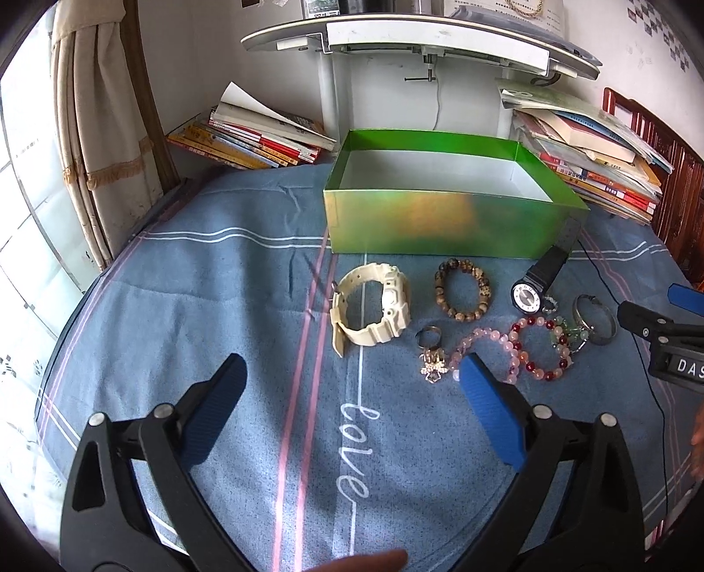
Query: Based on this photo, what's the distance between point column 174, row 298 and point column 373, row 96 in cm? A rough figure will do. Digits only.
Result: 51
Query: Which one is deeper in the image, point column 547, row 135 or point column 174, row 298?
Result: point column 547, row 135
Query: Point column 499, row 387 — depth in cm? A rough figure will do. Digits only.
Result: 8
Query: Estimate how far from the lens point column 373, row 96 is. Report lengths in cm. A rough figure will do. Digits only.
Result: 46
